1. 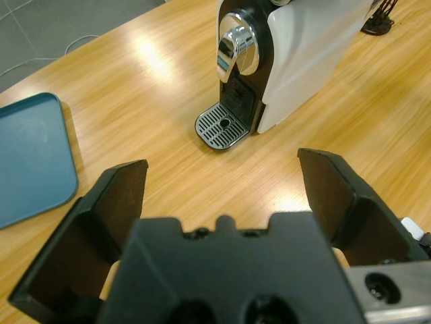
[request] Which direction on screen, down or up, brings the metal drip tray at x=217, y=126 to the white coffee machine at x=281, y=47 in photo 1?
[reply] Up.
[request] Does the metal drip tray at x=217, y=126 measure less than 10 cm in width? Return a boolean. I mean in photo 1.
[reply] True
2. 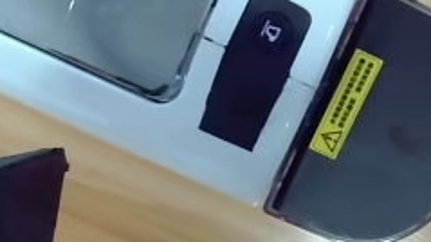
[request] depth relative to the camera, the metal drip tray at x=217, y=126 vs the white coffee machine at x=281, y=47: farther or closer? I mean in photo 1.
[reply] Farther.
